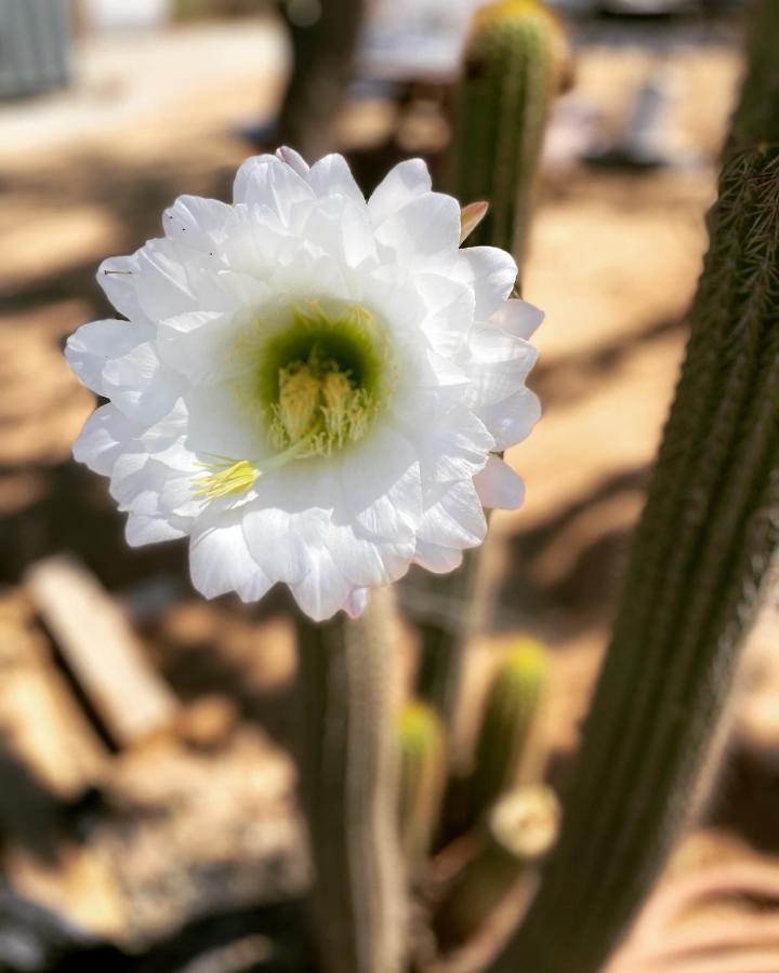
The depth of the wooden log at (101, 650) is 1.532 m.
Depth comparison of point (104, 667) and the white petal at (381, 485): the farther is point (104, 667).
In this image, the depth of point (466, 304) is roughly 0.462 m.
